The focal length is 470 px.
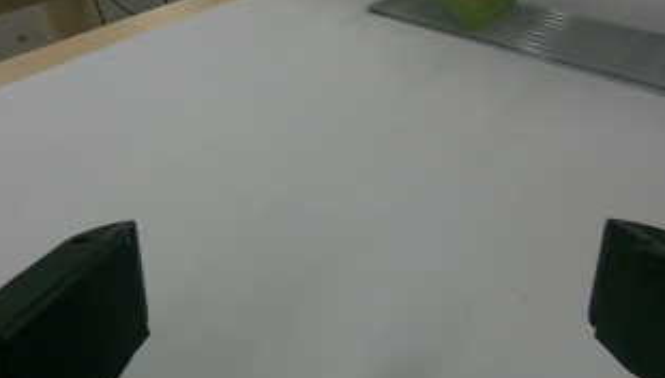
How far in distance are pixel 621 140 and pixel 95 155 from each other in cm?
30.3

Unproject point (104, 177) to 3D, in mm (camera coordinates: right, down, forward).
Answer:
(-122, -6, 248)

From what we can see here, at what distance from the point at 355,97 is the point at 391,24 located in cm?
12.2

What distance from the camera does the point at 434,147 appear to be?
0.883ft

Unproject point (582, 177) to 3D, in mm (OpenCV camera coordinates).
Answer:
(134, -6, 250)

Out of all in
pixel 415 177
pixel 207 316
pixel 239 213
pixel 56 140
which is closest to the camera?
pixel 207 316

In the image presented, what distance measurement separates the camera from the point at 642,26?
1.246 feet

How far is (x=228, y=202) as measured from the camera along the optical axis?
0.769ft

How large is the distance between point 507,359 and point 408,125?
0.15 m

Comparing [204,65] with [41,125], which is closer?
[41,125]

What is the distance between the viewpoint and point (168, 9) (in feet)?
1.52

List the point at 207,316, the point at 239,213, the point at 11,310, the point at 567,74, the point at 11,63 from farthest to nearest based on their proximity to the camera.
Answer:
the point at 11,63 > the point at 567,74 > the point at 239,213 > the point at 207,316 > the point at 11,310

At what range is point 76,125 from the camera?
284 millimetres

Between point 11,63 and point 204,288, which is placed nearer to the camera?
point 204,288

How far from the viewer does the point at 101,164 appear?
0.26m

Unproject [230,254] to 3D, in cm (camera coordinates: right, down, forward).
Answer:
(-4.6, 3.0, 20.9)

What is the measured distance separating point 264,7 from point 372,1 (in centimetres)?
9.6

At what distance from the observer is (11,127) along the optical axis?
0.920ft

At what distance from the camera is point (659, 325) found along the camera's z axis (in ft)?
0.24

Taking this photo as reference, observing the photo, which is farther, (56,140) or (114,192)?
(56,140)

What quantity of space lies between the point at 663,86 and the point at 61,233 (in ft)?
1.22

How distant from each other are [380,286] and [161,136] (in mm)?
163

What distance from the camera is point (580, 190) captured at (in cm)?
24.2
